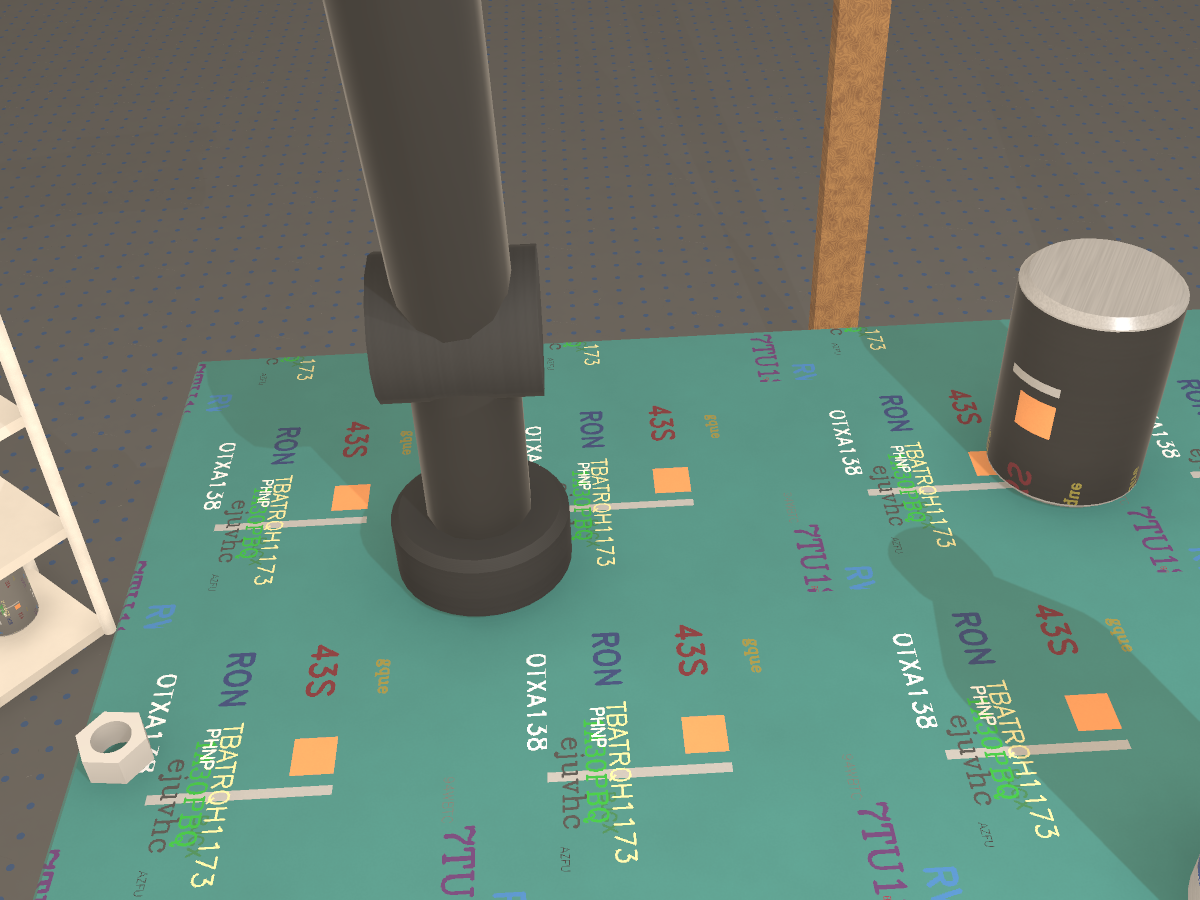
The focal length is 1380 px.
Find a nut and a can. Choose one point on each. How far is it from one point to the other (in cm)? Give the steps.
Nut: pixel (108, 736), depth ≈ 56.7 cm
Can: pixel (1084, 370), depth ≈ 61.0 cm
Gap across the image ≈ 44.4 cm
Depth gap = 61.0 − 56.7 = 4.3 cm
Straight-line distance = √(gap across the image² + depth gap²) = √(44.4² + 4.3²) = 44.6 cm
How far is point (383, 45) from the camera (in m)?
0.41
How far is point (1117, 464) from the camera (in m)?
0.64
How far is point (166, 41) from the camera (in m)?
3.12
